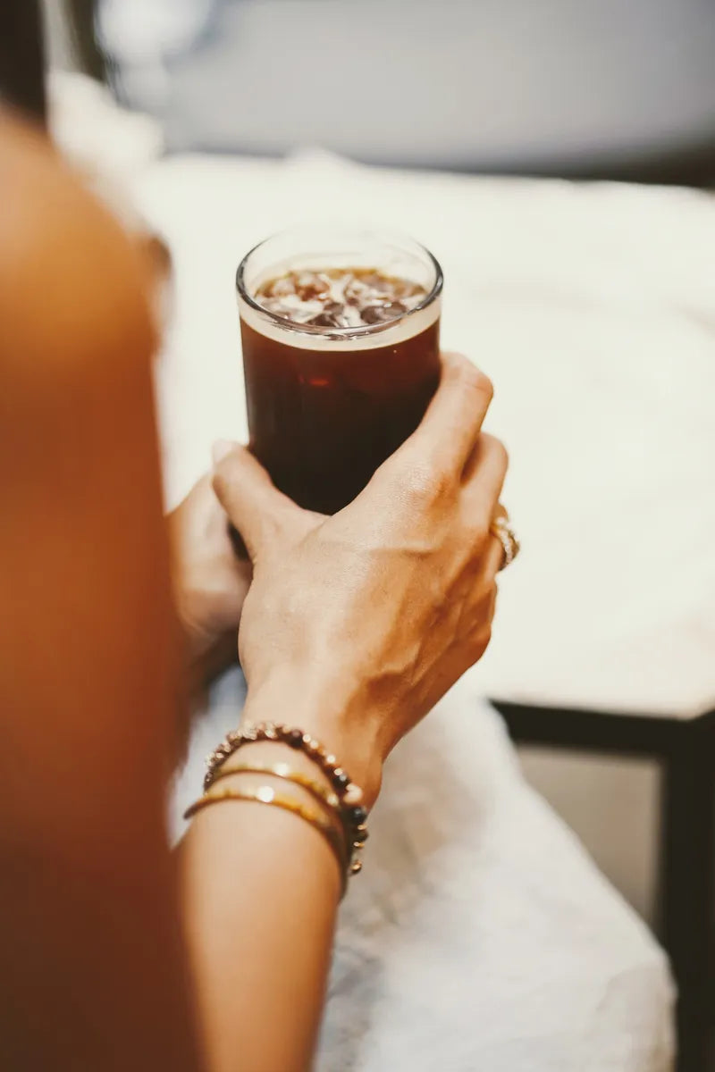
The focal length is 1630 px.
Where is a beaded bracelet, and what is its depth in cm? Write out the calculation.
Position in the image: (320, 759)
Endpoints: (231, 731), (366, 816)
Apparent span = sqrt((366 - 231)^2 + (816 - 731)^2) = 160 px
True span ≈ 5.6 cm
Depth = focal length * true span / apparent span = 1630 * 5.6 / 160 = 57.0 cm
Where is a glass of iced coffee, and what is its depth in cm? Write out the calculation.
Position in the image: (337, 355)
Endpoints: (315, 508), (352, 231)
Apparent span = sqrt((352 - 315)^2 + (508 - 231)^2) = 279 px
True span ≈ 11.6 cm
Depth = focal length * true span / apparent span = 1630 * 11.6 / 279 = 67.8 cm
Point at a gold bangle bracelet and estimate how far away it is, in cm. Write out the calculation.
Position in the image: (286, 805)
Endpoints: (205, 794), (344, 846)
Apparent span = sqrt((344 - 205)^2 + (846 - 794)^2) = 148 px
True span ≈ 5.1 cm
Depth = focal length * true span / apparent span = 1630 * 5.1 / 148 = 56.2 cm
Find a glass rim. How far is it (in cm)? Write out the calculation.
Position in the image: (337, 330)
Endpoints: (238, 296), (441, 288)
Apparent span = sqrt((441 - 238)^2 + (296 - 288)^2) = 203 px
True span ≈ 8.1 cm
Depth = focal length * true span / apparent span = 1630 * 8.1 / 203 = 65.0 cm
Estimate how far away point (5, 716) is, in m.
0.39
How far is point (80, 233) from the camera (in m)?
0.37
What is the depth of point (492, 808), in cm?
73.9
